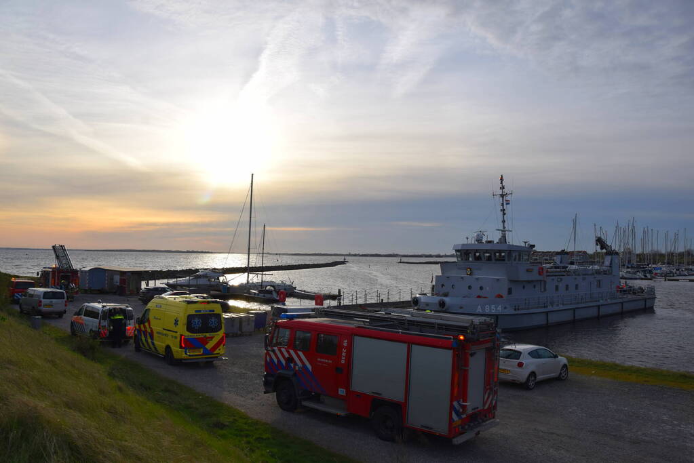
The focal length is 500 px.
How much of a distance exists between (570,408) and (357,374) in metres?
6.76

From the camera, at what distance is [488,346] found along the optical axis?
10.9m

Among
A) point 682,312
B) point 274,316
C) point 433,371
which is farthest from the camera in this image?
point 682,312

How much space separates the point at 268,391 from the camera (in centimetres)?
1362

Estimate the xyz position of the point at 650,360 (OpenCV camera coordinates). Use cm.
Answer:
(1897, 811, 3108)

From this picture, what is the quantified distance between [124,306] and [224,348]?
22.7ft

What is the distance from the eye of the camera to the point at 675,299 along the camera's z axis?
79.4 metres

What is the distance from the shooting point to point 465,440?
1051cm

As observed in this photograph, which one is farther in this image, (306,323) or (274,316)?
(274,316)

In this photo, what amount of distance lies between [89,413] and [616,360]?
30.9 metres

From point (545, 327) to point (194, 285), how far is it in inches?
1617

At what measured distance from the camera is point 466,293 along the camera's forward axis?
3953 centimetres

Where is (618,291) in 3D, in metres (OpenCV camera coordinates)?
(32.91, 7.24, 60.25)

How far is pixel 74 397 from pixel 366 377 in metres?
5.95

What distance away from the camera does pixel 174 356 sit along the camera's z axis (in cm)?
1797

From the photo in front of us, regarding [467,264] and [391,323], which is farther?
[467,264]

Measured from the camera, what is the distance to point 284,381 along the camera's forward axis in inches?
527

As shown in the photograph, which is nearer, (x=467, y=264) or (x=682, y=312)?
(x=467, y=264)

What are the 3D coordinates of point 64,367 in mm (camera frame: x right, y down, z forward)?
(-7127, 3427, 12547)

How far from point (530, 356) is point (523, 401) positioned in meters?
2.22

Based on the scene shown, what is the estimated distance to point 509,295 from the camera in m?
40.3

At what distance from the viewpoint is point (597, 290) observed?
54656 millimetres

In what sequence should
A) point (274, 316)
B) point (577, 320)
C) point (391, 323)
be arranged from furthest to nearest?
point (577, 320), point (274, 316), point (391, 323)
